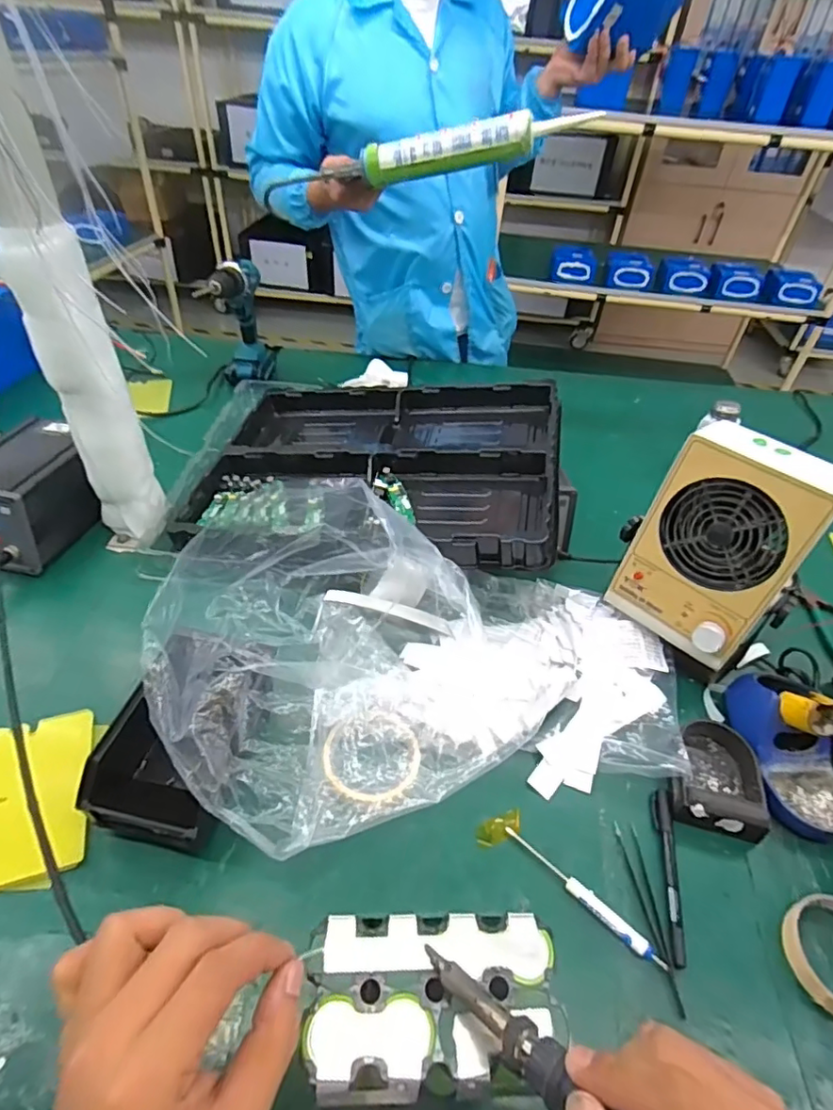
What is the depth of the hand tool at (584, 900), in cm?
45.4
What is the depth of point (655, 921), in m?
0.454
